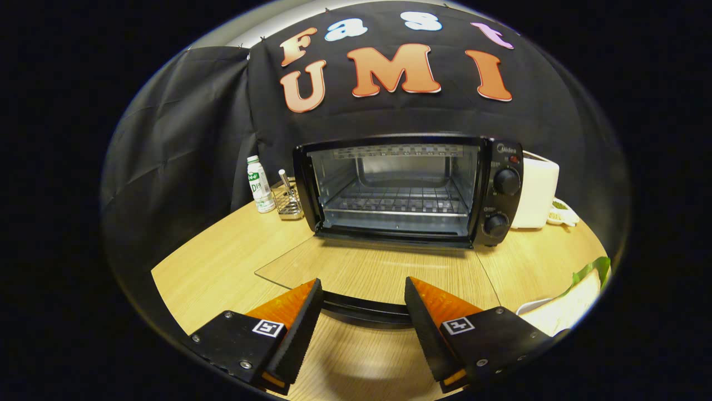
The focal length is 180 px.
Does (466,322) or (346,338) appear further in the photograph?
(346,338)

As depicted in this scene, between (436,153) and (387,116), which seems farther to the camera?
(387,116)

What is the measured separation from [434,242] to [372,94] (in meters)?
0.645

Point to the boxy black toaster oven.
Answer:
(409,189)

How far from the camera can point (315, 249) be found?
0.309 metres

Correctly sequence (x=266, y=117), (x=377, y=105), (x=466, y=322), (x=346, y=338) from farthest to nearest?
(x=266, y=117) → (x=377, y=105) → (x=346, y=338) → (x=466, y=322)

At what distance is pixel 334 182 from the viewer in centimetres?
33.4

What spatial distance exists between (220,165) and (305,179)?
0.812m

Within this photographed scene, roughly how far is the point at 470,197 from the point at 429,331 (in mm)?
217

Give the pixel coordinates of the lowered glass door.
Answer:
(378, 267)

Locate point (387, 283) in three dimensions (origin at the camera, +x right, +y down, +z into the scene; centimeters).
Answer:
(3.4, 11.6, 22.2)

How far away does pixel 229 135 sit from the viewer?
27.85 inches

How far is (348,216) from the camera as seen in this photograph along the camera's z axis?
0.336 m

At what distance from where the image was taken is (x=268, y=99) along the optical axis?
0.695 metres

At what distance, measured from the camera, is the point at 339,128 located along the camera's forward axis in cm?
68.8

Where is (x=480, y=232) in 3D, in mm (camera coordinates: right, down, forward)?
(169, 40, 218)

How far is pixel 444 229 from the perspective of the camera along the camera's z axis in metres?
0.266

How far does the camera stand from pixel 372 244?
0.302 metres

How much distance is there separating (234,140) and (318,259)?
0.928 m

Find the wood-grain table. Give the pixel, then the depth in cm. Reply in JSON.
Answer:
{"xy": [223, 261], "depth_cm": 30.0}
